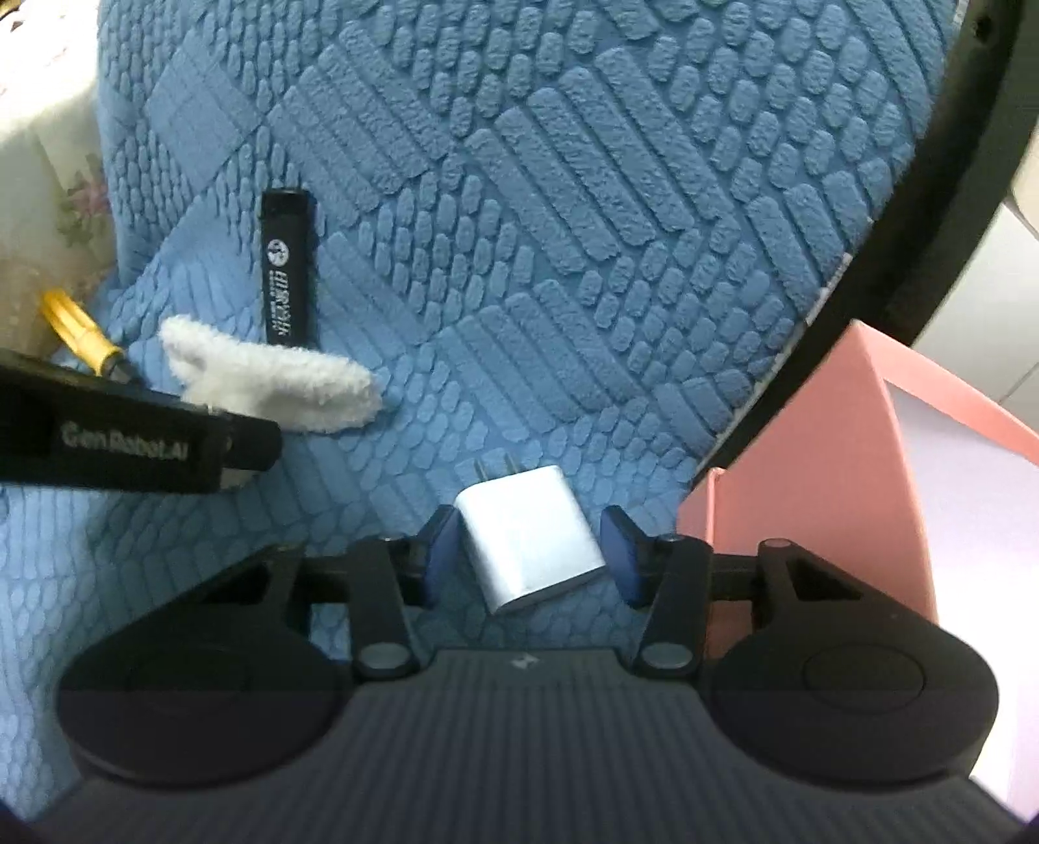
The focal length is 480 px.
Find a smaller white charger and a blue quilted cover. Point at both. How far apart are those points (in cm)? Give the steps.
Smaller white charger: at (532, 546), depth ≈ 15.5 cm
Blue quilted cover: at (582, 215), depth ≈ 14.7 cm
Offset across the image ≈ 11.1 cm
Depth offset = 15.5 - 14.7 = 0.8 cm
Straight-line distance = sqrt(offset across the image^2 + depth offset^2) = sqrt(11.1^2 + 0.8^2) = 11.1 cm
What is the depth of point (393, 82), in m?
0.129
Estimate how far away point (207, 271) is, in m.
0.206
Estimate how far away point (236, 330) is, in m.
0.211
